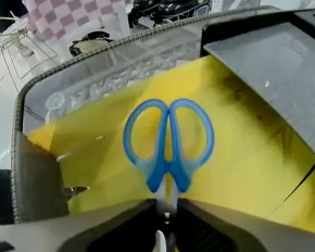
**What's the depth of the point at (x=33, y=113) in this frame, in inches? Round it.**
That's 9 in.

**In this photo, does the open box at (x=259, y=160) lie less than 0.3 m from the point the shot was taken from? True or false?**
true

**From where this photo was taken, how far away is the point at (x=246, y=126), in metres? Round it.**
The depth is 0.15 m.

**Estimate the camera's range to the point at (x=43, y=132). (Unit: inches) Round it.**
Close to 5 in.

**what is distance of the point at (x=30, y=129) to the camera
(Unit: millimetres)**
The point at (x=30, y=129) sits about 202 mm away.

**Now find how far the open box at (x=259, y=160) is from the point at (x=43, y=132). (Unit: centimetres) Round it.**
20 cm or so.

